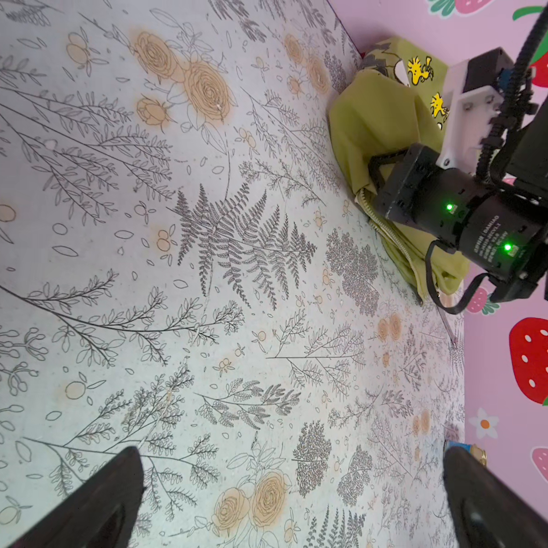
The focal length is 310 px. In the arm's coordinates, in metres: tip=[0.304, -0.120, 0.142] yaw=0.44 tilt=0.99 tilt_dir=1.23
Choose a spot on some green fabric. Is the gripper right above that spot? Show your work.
Green fabric: at (379, 115)
Spot straight below the gripper: (126, 407)
Gap right in the image ≈ 0.212 m
Gap up in the image ≈ 0.267 m
Image right, in the arm's axes = (cos(yaw), sin(yaw)) = (cos(0.44), sin(0.44)) = (0.905, 0.426)
Image up, in the arm's axes = (-sin(yaw), cos(yaw)) = (-0.426, 0.905)
Move = gap right × image right + gap up × image up = 0.212 × (0.905, 0.426) + 0.267 × (-0.426, 0.905) = (0.078, 0.332) m
Target = tip + move = (0.304, -0.120) + (0.078, 0.332) = (0.382, 0.212) m
Length of the move = √(0.078² + 0.332²) = 0.341 m
Lined up (within 0.02 m)? 0.341 ≥ 0.02, so no
